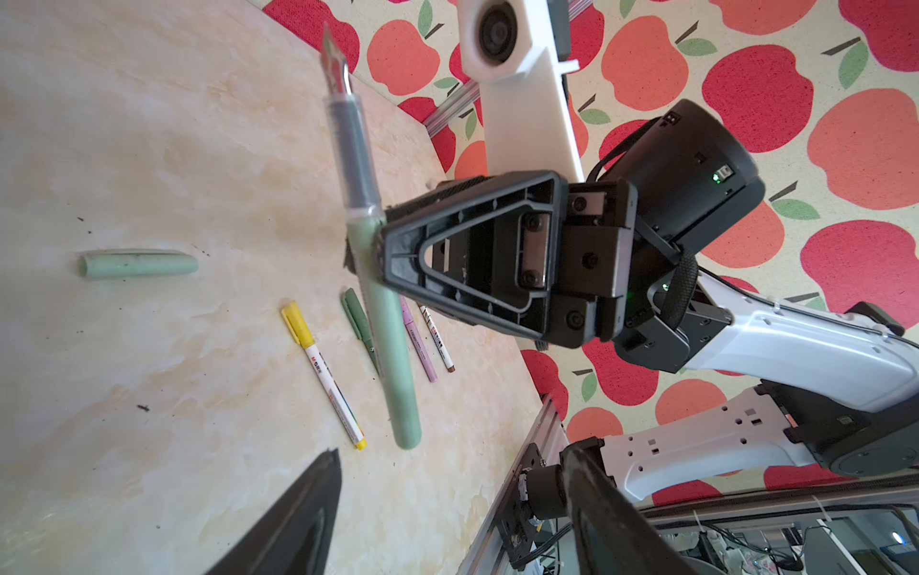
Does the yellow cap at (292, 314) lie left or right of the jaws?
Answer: left
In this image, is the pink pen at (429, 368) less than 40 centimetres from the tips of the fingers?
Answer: yes
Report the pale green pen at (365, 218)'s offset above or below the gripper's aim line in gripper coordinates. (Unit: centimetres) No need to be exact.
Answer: 6 centimetres up
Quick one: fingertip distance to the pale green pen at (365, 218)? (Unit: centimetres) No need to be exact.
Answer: around 7 centimetres
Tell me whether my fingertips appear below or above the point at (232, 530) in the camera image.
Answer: above
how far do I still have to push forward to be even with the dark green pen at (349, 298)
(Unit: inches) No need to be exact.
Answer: around 10 inches
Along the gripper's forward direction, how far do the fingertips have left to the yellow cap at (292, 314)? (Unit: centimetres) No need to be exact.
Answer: around 19 centimetres
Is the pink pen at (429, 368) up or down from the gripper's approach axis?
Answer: down
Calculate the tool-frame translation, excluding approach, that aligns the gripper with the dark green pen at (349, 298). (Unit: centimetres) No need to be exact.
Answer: 11 centimetres to the left; 9 centimetres down
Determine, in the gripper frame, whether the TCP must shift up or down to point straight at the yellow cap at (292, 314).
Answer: down
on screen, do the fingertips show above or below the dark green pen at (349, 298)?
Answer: below
